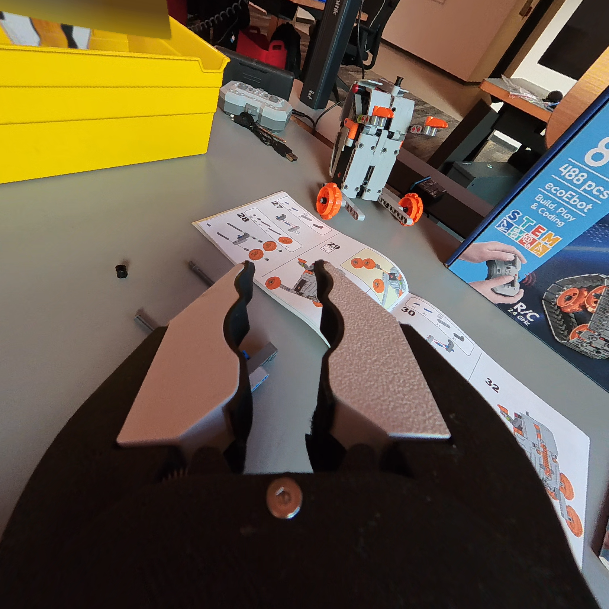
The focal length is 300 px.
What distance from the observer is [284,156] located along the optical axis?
405 mm

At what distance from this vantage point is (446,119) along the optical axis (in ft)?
12.34

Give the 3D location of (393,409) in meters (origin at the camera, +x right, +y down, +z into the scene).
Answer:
(0.020, 0.024, 0.071)

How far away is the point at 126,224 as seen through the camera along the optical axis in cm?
24.8

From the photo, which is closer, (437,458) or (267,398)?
(437,458)

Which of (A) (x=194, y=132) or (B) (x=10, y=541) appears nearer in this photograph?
(B) (x=10, y=541)

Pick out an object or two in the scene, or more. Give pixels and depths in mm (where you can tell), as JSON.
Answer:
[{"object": "blue box", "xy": [570, 241], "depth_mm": 273}, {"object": "yellow bin", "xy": [67, 125], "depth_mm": 226}, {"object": "black pin", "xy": [121, 271], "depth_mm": 211}, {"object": "open instruction booklet", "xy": [434, 342]}, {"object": "part-built robot model", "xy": [373, 148], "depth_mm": 335}, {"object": "grey table", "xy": [28, 318], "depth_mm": 179}]

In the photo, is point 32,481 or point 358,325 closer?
point 32,481

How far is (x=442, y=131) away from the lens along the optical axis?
3.37 meters

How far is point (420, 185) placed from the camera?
1.481 ft

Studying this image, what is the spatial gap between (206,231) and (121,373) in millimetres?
217

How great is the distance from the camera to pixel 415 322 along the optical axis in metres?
0.28

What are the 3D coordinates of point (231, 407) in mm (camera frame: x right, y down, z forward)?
(-17, 24, 71)

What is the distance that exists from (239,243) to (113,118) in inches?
6.02

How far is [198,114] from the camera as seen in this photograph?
11.72 inches

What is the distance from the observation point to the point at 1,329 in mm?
171

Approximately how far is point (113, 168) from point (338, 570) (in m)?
0.36

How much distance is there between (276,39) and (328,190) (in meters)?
3.14
